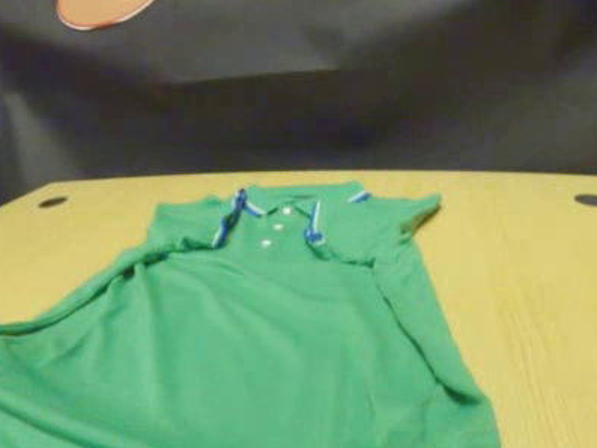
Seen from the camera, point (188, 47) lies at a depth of 826 millimetres.
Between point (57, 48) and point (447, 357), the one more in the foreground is point (447, 357).
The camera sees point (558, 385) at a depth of 252 millimetres.
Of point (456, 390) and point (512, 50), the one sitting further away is point (512, 50).
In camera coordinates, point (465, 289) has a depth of 382 millimetres.
